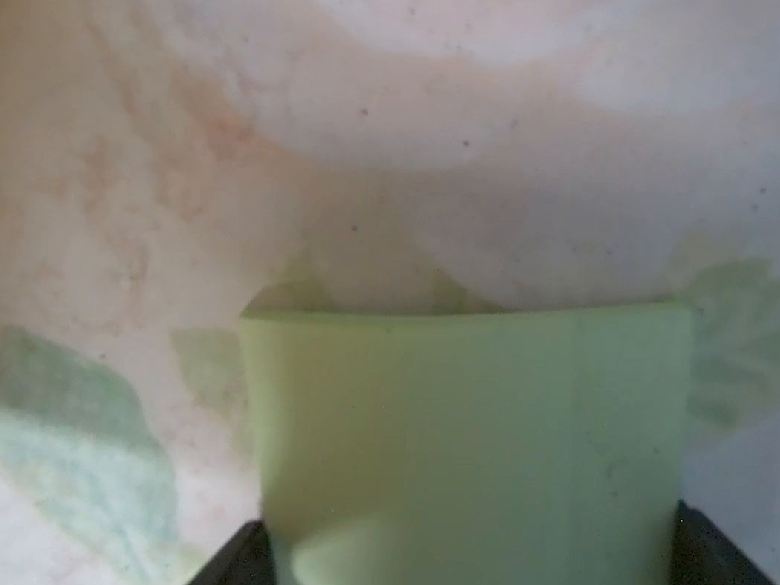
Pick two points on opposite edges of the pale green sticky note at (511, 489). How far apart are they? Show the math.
True size: about 7.4 cm
Edges: (260, 489), (678, 489)
Apparent size = 678 - 260 = 418 px
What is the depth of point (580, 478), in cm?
8.2
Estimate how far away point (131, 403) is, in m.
0.092
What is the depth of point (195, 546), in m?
0.098
